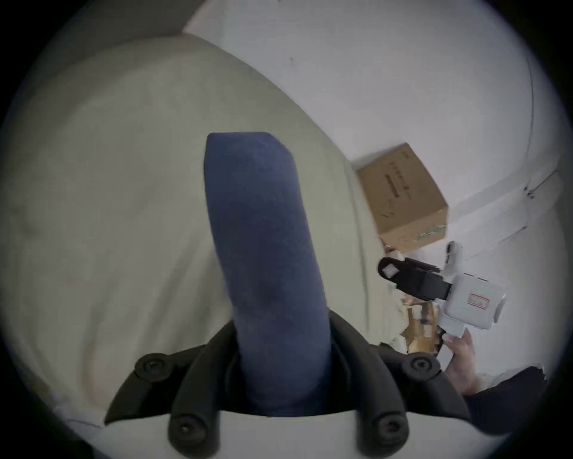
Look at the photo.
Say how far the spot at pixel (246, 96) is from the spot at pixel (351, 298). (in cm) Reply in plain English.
Straight line: 66.4 centimeters.
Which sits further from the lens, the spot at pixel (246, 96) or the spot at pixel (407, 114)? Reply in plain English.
The spot at pixel (407, 114) is more distant.
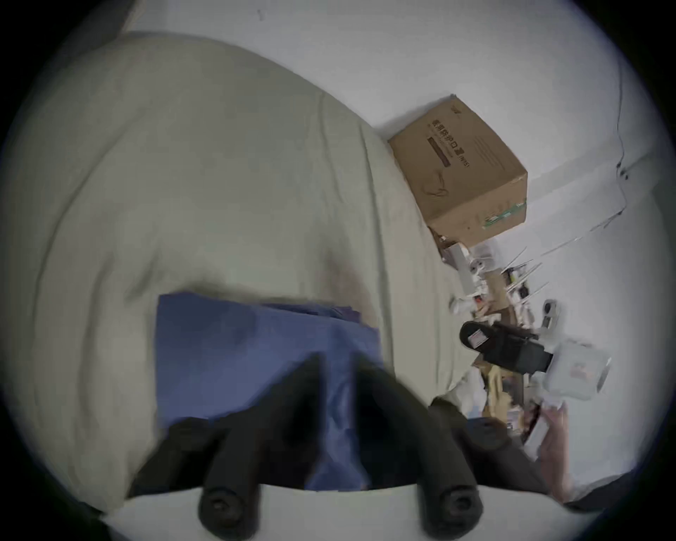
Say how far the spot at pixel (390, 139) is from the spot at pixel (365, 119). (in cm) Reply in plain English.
Straight line: 20.3 centimeters.
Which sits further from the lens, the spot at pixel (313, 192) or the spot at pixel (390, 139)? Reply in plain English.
The spot at pixel (390, 139) is more distant.
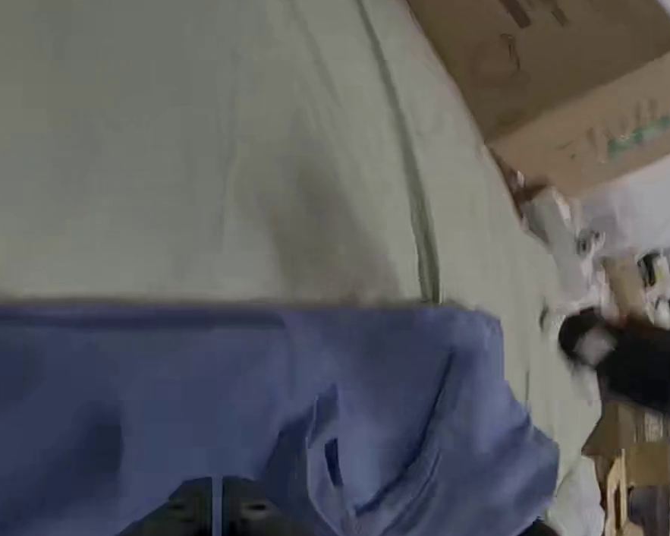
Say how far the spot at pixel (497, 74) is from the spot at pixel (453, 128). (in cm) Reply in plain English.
Straight line: 28.7 centimeters.
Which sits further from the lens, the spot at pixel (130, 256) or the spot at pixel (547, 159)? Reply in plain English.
The spot at pixel (547, 159) is more distant.
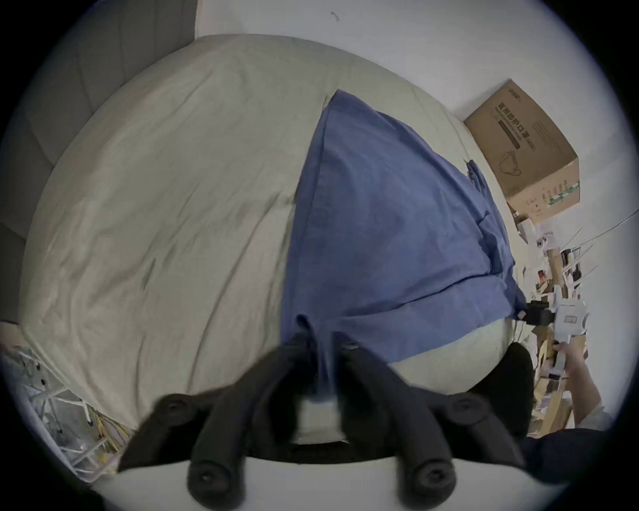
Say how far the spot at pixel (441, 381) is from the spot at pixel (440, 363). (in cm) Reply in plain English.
Straight line: 3.0 centimeters.
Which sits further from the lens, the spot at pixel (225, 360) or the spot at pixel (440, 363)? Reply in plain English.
The spot at pixel (440, 363) is more distant.
